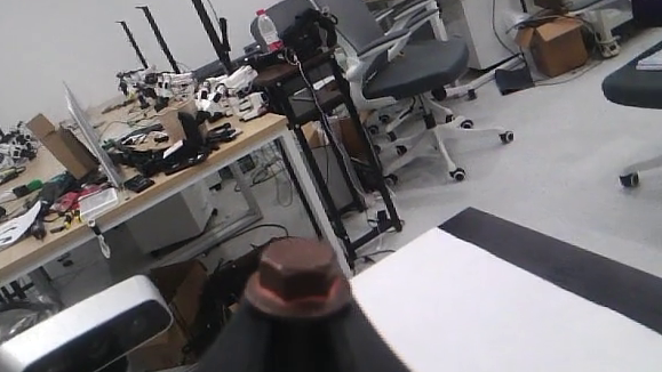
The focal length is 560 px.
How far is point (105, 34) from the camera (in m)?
4.123
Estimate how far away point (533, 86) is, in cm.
337.2
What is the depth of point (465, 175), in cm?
268.7
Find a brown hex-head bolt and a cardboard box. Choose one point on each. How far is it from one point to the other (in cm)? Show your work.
Brown hex-head bolt: at (298, 282), depth ≈ 9.9 cm
Cardboard box: at (60, 140), depth ≈ 212.6 cm
Difference in the image plane ≈ 91.1 cm
Depth difference = 212.6 - 9.9 = 202.7 cm
Total distance = √(difference in the image plane² + depth difference²) = √(91.1² + 202.7²) = 222.2 cm
